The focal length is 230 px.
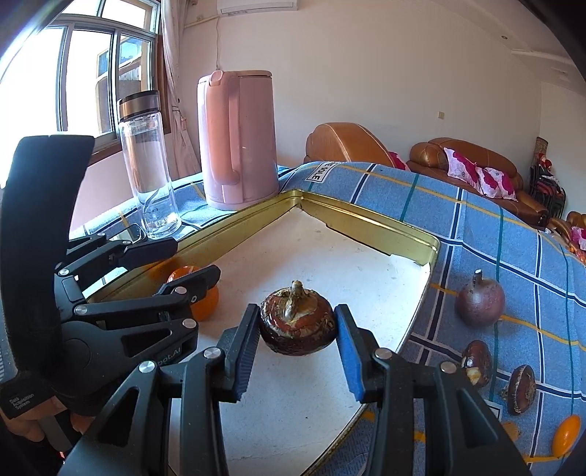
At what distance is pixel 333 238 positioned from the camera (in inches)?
10.56

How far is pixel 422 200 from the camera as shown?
0.940 ft

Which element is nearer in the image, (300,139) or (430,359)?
(430,359)

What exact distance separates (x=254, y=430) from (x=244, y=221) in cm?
20.5

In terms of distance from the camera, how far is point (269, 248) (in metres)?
0.252

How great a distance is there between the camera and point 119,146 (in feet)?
3.307

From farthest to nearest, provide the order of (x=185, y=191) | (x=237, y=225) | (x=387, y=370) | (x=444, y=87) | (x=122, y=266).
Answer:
(x=444, y=87)
(x=185, y=191)
(x=237, y=225)
(x=122, y=266)
(x=387, y=370)

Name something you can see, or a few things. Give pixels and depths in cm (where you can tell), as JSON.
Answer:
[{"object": "purple passion fruit", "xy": [480, 300], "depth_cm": 14.6}, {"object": "tray", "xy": [366, 216], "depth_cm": 24.5}, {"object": "brown water chestnut", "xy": [297, 322]}, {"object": "small orange fruit", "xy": [566, 434]}, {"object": "tangerine", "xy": [205, 298]}]

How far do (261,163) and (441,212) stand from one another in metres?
0.283

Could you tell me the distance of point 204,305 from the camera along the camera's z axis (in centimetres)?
16.3

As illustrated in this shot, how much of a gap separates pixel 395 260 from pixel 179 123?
2.280 m

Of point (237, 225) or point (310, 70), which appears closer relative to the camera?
point (237, 225)

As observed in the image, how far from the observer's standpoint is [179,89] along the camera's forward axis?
1.568 metres

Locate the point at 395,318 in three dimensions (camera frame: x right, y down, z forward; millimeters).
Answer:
(85, 57, 174)

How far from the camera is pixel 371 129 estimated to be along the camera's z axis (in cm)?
208.9

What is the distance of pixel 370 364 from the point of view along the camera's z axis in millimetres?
69

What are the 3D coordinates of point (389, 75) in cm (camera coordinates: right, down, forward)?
(101.2, -189.9, 169.7)

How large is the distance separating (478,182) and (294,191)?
236.6 cm
